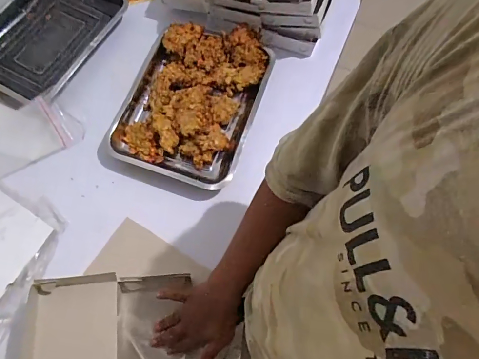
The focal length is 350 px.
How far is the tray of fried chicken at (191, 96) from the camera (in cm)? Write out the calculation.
Edge pixels: (243, 25), (184, 182)
Real size ≈ 34.9 cm
Size in pixels = √((243 − 184)² + (182 − 25)²) = 168 px
Depth = focal length × real size ÷ size in pixels = 350 × 34.9 ÷ 168 = 72.7 cm
